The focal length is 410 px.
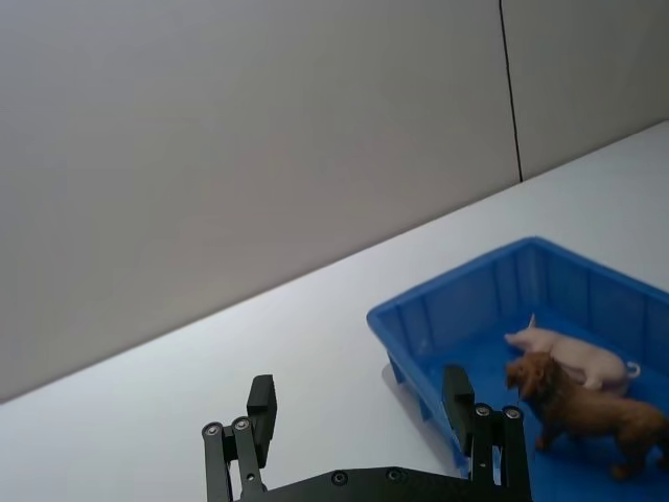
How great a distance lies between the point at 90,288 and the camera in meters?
0.51

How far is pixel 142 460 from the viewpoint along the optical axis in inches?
14.35

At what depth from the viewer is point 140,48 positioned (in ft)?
1.50

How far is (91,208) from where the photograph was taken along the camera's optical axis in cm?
48.2

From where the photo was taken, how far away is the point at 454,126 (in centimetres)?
60.1

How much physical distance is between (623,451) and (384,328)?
16.2 cm

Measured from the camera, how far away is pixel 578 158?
2.216ft

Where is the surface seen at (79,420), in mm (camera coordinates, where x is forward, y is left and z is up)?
(437, 275, -189)

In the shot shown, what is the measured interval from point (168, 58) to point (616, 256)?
540 mm

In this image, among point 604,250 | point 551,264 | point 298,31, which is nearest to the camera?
point 551,264

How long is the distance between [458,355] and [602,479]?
0.453 feet

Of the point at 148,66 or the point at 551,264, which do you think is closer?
the point at 551,264

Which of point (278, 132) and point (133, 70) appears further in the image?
point (278, 132)

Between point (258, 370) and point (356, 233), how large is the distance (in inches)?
10.15

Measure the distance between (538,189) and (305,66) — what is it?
1.269ft

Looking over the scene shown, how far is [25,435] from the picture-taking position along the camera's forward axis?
44.0cm

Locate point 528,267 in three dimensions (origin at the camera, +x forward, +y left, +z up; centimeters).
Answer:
(37.8, -17.7, -2.1)

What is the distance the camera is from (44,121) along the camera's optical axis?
17.60 inches

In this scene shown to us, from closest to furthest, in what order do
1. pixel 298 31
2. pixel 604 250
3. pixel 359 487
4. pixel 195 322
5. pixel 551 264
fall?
pixel 359 487 → pixel 551 264 → pixel 604 250 → pixel 298 31 → pixel 195 322

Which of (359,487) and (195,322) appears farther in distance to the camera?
(195,322)

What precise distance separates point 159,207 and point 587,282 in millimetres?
462

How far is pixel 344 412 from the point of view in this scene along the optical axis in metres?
0.35

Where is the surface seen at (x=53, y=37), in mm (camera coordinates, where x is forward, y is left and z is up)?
(426, 295, 217)
